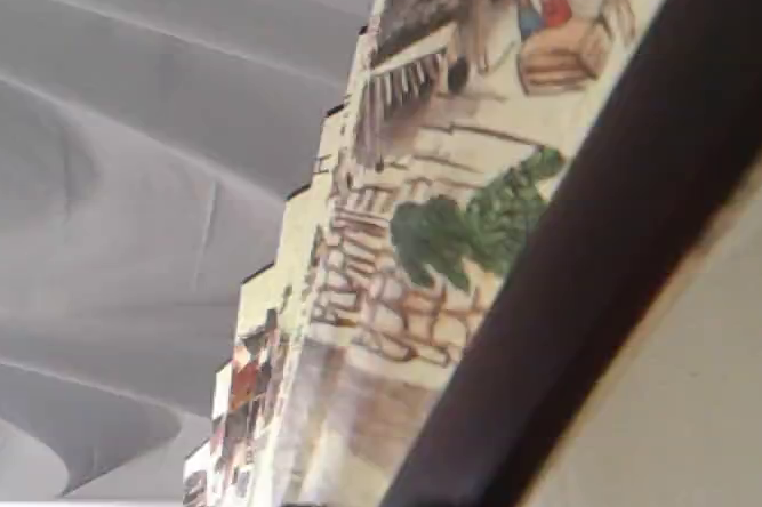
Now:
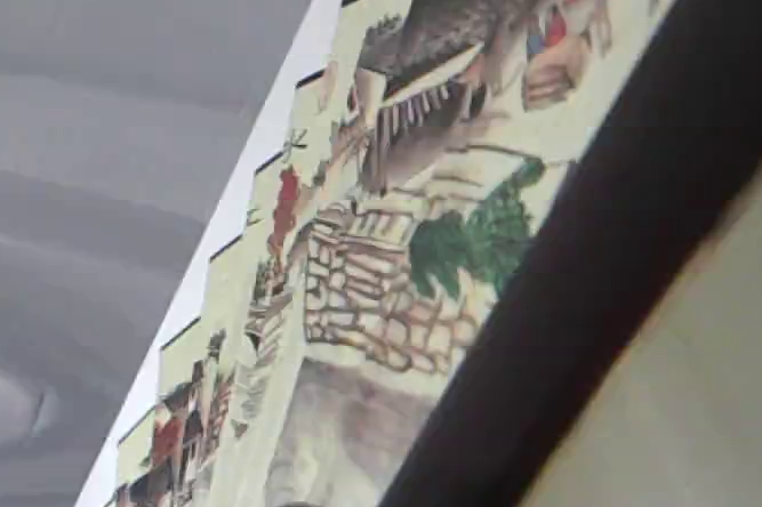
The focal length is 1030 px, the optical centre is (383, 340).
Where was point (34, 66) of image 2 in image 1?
out of view
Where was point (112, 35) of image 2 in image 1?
out of view
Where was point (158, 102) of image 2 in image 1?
out of view
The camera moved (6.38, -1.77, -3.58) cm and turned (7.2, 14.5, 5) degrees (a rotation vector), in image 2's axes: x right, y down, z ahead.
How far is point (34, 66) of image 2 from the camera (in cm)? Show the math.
Match in image 1: out of view, so can't triangulate
Depth by eye ≈ 130.1 cm
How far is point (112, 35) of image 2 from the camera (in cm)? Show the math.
Match in image 1: out of view, so can't triangulate
Depth by eye ≈ 128.4 cm
